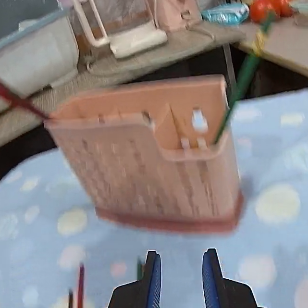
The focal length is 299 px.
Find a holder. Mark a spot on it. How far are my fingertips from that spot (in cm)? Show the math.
Where the fingertips would meet: at (184, 270), depth ≈ 12.9 cm
Holder: at (151, 163), depth ≈ 26.7 cm
Forward = object depth - fingertip depth = 26.7 - 12.9 = 13.8 cm
Right of the fingertips ≈ -2.9 cm
Down from the fingertips ≈ -5.9 cm
Straight-line distance = √(forward² + right² + down²) = √(13.8² + (-2.9)² + (-5.9)²) = 15.3 cm
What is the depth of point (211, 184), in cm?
27.0
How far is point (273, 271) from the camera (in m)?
0.260
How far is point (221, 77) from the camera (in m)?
0.760
